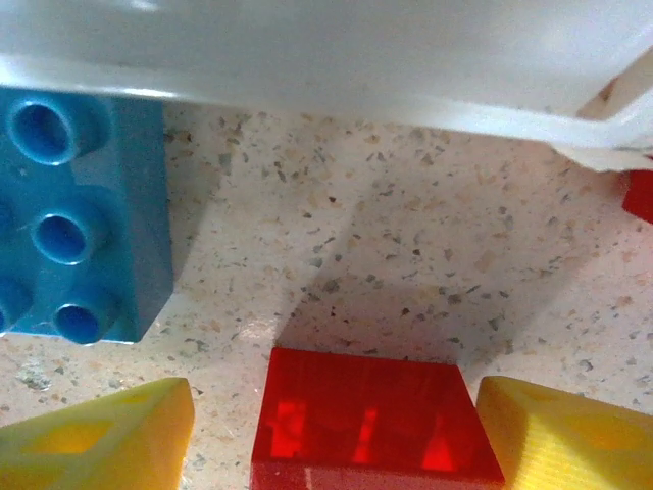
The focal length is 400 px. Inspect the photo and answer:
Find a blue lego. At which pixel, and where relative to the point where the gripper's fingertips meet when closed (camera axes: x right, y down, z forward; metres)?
(77, 204), offset (-0.040, -0.041, -0.032)

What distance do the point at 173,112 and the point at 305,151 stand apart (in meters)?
0.026

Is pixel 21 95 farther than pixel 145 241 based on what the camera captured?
No

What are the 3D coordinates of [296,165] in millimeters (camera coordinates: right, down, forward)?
(-6, -17, 81)

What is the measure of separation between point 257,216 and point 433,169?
0.038 m

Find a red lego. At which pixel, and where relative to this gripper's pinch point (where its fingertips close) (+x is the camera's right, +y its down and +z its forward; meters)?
(367, 408), offset (0.007, 0.000, -0.007)

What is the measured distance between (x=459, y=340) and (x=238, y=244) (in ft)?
0.192

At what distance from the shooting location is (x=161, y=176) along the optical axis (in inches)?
3.09

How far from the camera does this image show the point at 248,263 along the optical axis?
0.090m

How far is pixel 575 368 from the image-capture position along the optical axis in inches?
4.04

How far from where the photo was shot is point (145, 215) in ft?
0.239

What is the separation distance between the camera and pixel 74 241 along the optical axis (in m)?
0.063

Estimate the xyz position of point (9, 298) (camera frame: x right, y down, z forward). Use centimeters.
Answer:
(-5.4, 0.8, 6.7)

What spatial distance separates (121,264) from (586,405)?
8.8cm

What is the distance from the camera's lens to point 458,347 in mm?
100

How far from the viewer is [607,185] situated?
0.270ft

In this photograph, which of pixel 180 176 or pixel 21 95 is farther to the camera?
pixel 180 176

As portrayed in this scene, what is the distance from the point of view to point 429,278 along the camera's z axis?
9.1 centimetres
